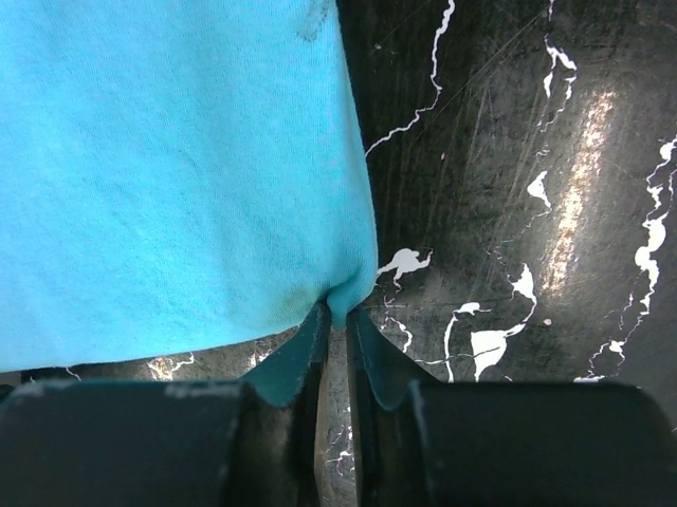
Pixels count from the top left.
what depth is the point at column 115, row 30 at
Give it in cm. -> It's roughly 10.3 cm from the lens.
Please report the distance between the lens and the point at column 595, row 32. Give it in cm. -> The depth is 10.5 cm.
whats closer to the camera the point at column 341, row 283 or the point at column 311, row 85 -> The point at column 311, row 85 is nearer.
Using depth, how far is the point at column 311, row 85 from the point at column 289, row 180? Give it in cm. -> 2.7 cm
